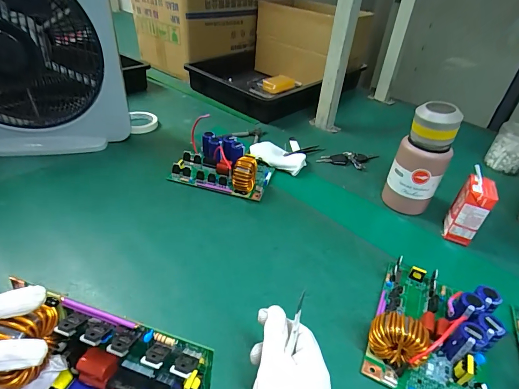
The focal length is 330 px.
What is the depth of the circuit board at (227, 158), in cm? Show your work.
Edge pixels: (182, 152), (264, 193)
Physical span: about 19.1 cm
Span in the image = sqrt((264 - 182)^2 + (193 - 152)^2) = 92 px
Distance from the camera = focal length * physical span / span in the image = 330 * 19.1 / 92 = 68.5 cm
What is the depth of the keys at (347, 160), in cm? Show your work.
Edge pixels: (316, 161), (378, 155)
Physical span: about 15.0 cm
Span in the image = sqrt((378 - 316)^2 + (161 - 155)^2) = 62 px
Distance from the camera = focal length * physical span / span in the image = 330 * 15.0 / 62 = 79.8 cm
